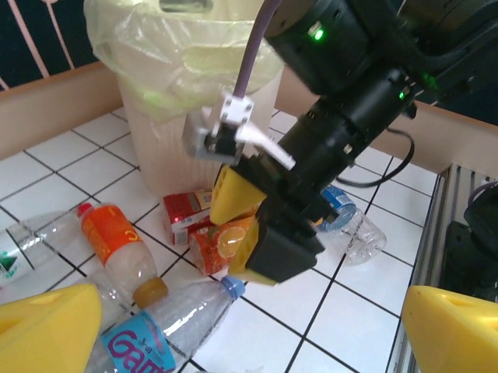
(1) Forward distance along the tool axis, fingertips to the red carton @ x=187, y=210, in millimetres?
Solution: 303 millimetres along the approach axis.
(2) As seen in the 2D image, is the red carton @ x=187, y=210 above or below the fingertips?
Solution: In the 2D image, the red carton @ x=187, y=210 is above the fingertips.
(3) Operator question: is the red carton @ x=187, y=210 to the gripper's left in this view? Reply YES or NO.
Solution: YES.
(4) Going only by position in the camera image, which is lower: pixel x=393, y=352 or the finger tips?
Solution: Pixel x=393, y=352 is lower in the camera image.
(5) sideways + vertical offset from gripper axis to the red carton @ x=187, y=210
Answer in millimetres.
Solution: It's 87 millimetres left and 147 millimetres down.
